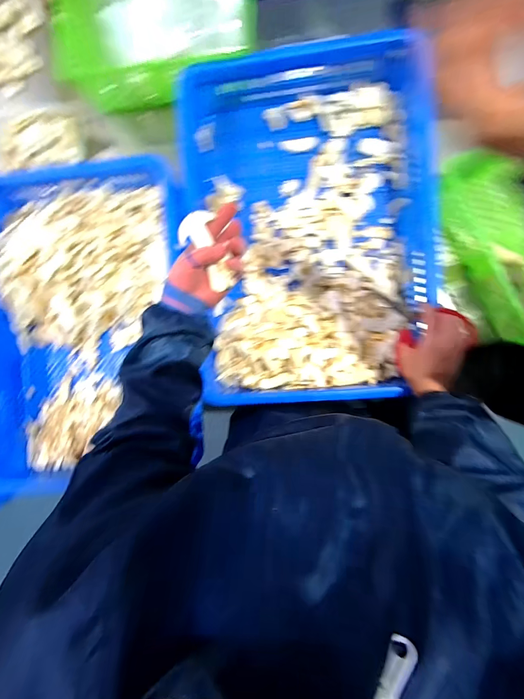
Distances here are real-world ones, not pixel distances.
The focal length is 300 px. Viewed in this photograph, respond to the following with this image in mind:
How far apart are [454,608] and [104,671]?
16.9 cm

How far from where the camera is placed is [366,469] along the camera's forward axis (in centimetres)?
22.2

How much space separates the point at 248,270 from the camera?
590 mm

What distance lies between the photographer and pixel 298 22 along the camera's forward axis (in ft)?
2.029

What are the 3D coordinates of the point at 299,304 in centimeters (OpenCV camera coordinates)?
(7.3, -8.9, 57.9)

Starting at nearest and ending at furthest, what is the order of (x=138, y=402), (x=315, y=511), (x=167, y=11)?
(x=315, y=511) → (x=138, y=402) → (x=167, y=11)

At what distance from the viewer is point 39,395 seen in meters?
0.666

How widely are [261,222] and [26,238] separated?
1.491 feet

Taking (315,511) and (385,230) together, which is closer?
(315,511)

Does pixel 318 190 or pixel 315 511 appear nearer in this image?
pixel 315 511

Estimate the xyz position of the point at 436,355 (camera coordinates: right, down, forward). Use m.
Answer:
(0.263, 0.009, 0.446)

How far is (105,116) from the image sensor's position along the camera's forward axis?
1.955 feet

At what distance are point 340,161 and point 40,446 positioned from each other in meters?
0.854

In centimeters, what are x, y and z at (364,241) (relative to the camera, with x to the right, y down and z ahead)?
(20.1, -21.2, 58.2)

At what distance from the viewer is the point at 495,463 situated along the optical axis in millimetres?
367

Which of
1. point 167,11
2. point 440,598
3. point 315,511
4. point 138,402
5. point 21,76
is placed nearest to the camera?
point 440,598

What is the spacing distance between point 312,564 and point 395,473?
0.091 meters

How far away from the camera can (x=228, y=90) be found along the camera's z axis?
54.2cm

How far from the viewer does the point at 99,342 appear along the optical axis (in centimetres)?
62.6

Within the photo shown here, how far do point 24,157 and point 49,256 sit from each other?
23.9 cm

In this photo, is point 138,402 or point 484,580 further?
point 138,402

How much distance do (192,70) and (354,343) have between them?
0.550 meters

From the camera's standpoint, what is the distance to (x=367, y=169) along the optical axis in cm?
57.7
